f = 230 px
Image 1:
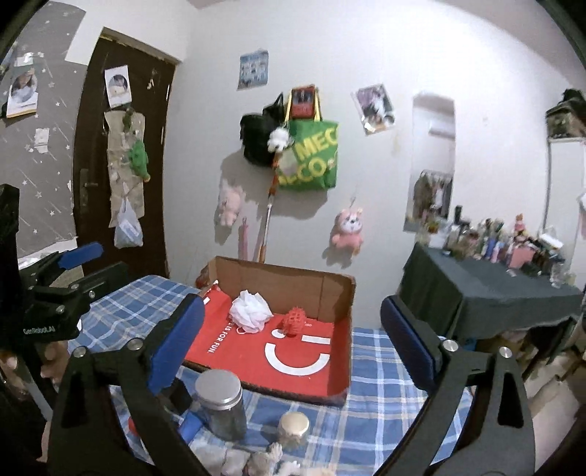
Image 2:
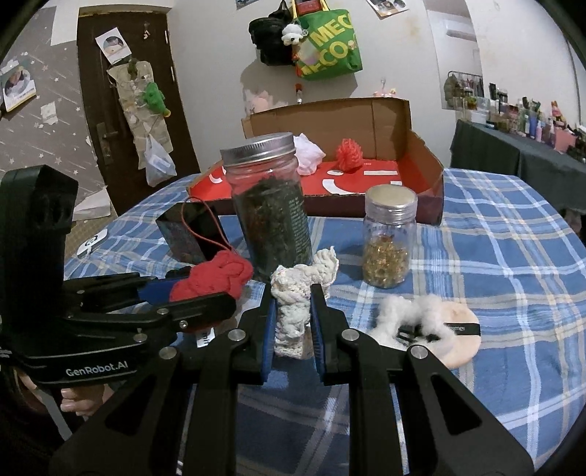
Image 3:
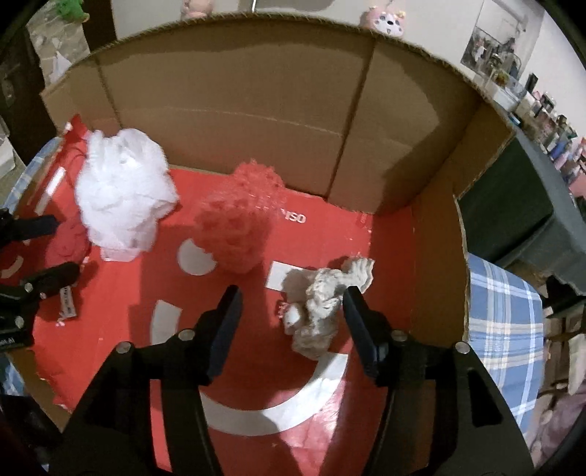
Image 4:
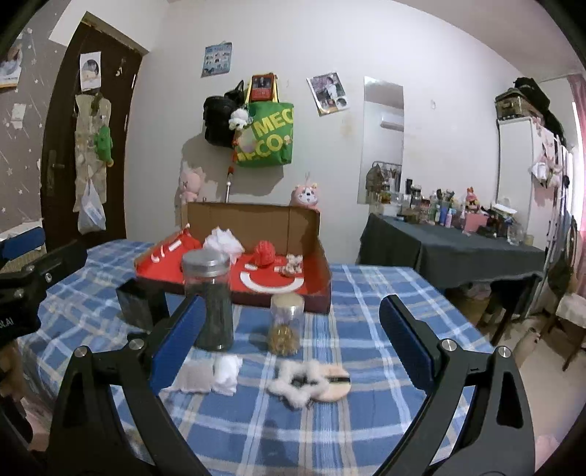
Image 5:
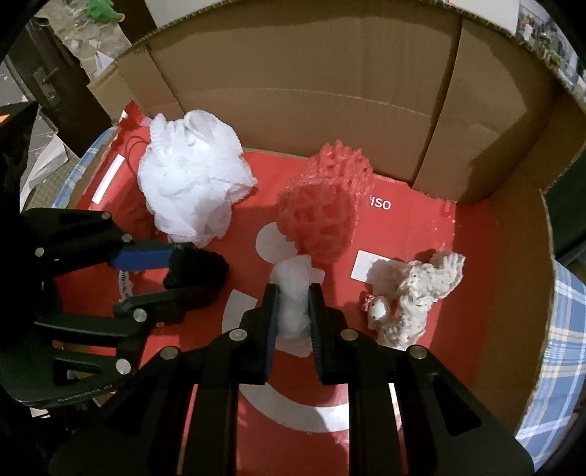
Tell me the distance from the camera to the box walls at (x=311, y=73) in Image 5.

Approximately 4.3 inches

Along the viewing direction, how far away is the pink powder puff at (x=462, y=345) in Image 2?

Approximately 4.1 inches

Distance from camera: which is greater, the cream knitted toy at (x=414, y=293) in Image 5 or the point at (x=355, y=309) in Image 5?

The point at (x=355, y=309) in Image 5

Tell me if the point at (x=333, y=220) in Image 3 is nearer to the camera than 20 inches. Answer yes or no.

Yes

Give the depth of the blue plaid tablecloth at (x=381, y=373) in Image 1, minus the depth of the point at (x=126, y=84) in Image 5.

8.6 inches

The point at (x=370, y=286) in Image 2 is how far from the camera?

Approximately 7.2 inches

